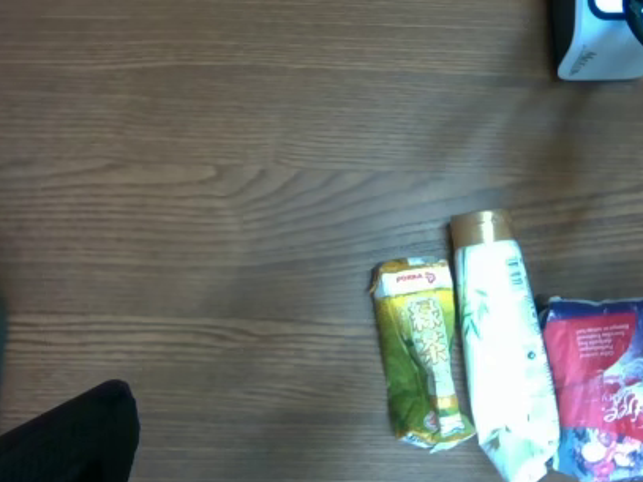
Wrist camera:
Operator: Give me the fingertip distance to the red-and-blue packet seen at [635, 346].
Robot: 32 cm
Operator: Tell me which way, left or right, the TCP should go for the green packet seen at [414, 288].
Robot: right
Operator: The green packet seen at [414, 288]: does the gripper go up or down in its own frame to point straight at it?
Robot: down
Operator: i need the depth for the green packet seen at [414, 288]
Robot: 37 cm
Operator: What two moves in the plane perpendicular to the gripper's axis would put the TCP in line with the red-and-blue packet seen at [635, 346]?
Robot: 17 cm to the right; 16 cm down
